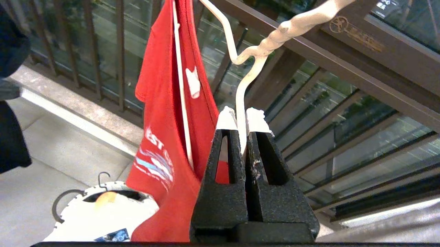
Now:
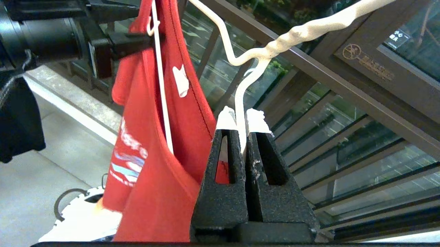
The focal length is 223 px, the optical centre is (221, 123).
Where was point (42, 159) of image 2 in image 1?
[36, 162]
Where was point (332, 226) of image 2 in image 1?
[333, 204]
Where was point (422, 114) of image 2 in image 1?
[415, 83]
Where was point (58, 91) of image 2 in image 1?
[44, 93]
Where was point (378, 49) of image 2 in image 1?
[365, 19]
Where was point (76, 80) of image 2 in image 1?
[61, 80]
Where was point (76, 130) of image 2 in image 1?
[68, 131]
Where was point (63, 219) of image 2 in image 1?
[63, 220]
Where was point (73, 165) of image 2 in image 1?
[69, 167]
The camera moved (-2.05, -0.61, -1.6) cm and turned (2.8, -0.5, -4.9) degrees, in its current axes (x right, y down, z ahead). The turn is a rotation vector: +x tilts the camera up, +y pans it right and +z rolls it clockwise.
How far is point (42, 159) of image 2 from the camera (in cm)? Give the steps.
Same point in image 1: (36, 162)
Lens distortion: small
Without the rotation = (36, 162) rotated by (-2.8, 0.5, 4.9) degrees = (35, 157)
Disparity in x = 35 − 42 = -7 px, too small to triangulate
Depth ≈ 111.1 cm
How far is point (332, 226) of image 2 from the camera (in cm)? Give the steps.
Same point in image 1: (333, 204)
Lens distortion: small
Without the rotation = (333, 204) rotated by (-2.8, 0.5, 4.9) degrees = (330, 227)
Disparity in x = 330 − 332 = -2 px, too small to triangulate
Depth ≈ 103.4 cm
